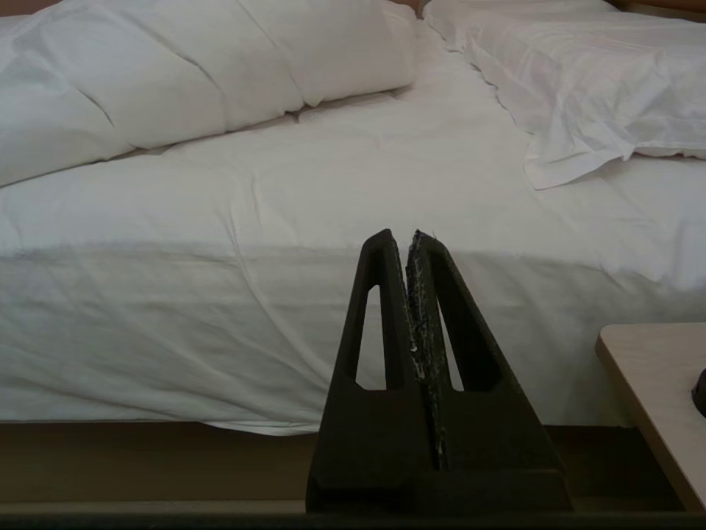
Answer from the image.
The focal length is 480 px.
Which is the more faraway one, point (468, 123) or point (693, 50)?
point (468, 123)
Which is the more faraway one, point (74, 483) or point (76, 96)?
point (74, 483)
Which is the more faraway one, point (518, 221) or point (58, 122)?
point (58, 122)
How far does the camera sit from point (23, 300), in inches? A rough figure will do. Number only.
19
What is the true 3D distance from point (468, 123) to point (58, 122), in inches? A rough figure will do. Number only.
20
